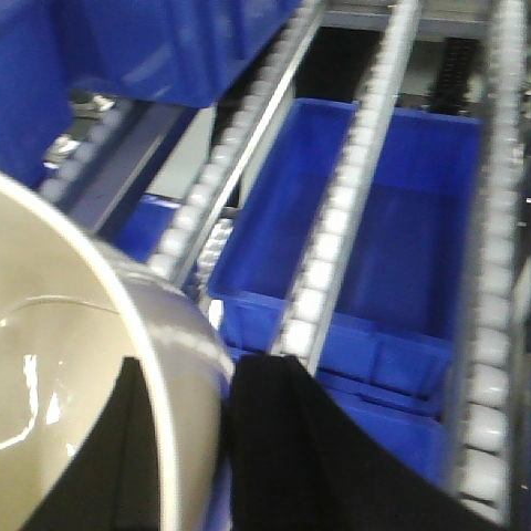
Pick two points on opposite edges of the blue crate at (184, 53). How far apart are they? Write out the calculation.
Actual span ≈ 23.6 cm
Edge pixels: (63, 53), (257, 53)
Apparent span = 257 − 63 = 194 px
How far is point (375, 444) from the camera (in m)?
0.083
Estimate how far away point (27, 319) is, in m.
0.175
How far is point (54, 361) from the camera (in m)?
0.173
